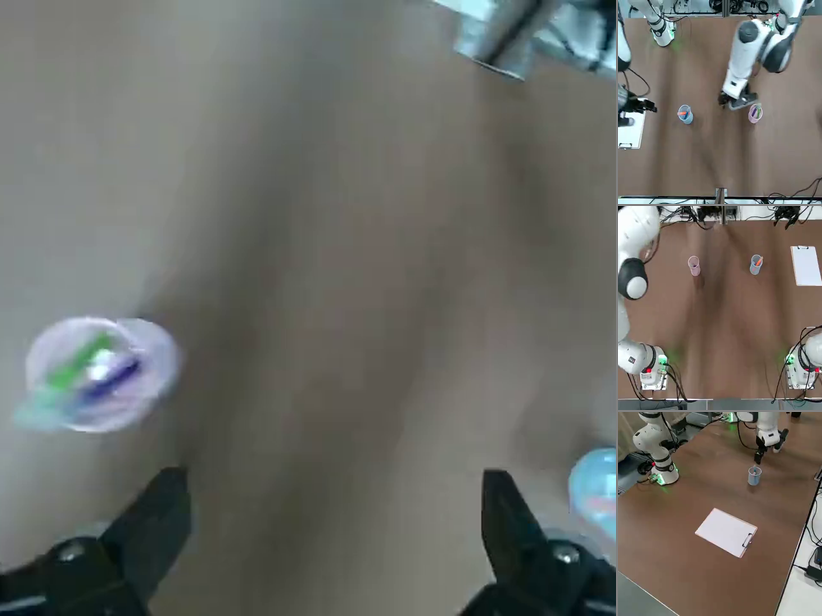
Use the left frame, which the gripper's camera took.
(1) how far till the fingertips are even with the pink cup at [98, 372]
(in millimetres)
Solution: Approx. 260 mm.
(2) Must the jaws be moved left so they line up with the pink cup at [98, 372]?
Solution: yes
